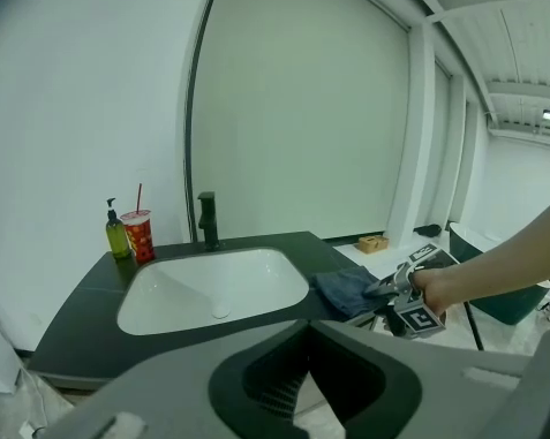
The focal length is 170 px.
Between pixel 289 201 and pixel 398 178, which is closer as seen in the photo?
pixel 289 201

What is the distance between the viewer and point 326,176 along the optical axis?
3.301 ft

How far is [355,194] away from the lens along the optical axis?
111.9 cm

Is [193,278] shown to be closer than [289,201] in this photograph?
Yes

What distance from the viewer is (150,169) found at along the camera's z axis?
22.09 inches

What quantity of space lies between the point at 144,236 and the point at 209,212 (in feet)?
0.648

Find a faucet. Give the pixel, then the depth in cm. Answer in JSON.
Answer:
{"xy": [208, 220], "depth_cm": 51.6}

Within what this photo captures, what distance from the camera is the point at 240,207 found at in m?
0.913

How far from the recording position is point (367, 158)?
41.65 inches

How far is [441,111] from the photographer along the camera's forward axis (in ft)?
3.870

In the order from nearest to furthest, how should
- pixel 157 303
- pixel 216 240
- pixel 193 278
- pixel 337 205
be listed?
pixel 157 303 → pixel 193 278 → pixel 216 240 → pixel 337 205

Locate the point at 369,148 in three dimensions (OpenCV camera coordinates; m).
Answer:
(0.625, -0.503, 1.037)

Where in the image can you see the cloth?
[345,290]

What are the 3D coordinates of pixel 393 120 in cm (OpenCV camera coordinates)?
(84.8, -76.6, 102.4)

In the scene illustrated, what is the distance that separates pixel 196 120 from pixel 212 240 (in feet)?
1.848

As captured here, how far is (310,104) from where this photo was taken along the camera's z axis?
842 millimetres

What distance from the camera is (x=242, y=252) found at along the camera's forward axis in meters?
0.544

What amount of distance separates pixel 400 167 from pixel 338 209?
68.6 cm

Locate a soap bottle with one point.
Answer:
(118, 235)

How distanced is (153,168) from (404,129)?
1.614 metres
